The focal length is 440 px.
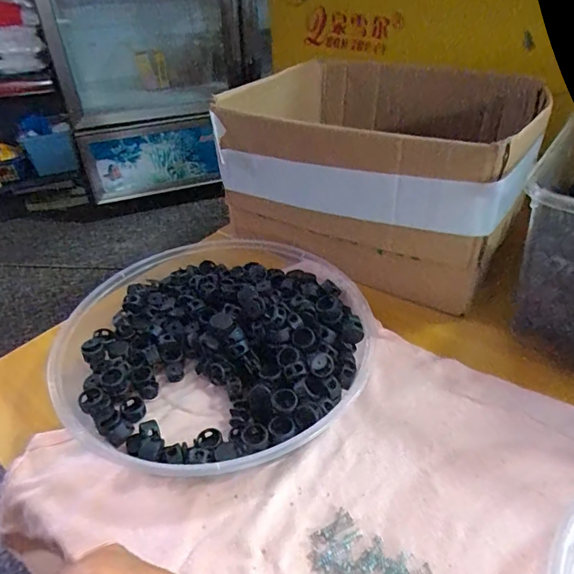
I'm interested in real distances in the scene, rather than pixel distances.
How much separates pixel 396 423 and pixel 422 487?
46 mm

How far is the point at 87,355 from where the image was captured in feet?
1.135

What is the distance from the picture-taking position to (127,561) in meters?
0.186

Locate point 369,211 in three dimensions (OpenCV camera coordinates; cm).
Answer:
(7.1, -6.4, 38.0)

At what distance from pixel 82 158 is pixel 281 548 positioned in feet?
5.014

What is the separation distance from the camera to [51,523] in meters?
0.267

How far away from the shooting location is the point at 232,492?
0.275 metres

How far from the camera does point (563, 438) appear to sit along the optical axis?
294 mm

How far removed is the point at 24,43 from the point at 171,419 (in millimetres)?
1471

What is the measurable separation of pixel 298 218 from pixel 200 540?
0.913ft

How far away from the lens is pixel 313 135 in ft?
1.197

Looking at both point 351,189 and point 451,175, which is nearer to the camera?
point 451,175

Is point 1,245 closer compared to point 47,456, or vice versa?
point 47,456

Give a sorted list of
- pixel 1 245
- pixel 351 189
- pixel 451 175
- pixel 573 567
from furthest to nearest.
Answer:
pixel 1 245 > pixel 351 189 > pixel 451 175 > pixel 573 567

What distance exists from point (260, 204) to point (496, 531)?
12.96 inches

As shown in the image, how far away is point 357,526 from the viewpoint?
0.256 m

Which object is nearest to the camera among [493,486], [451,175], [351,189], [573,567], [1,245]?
[573,567]

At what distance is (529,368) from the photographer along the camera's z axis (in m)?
0.360

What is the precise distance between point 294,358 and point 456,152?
0.184 meters

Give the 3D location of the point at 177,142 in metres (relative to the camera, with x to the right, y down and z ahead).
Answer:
(-0.380, -0.498, 1.536)

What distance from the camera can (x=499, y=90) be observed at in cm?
47.0

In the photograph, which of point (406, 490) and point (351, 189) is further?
point (351, 189)

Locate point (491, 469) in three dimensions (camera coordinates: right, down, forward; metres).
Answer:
(0.130, 0.116, 0.281)
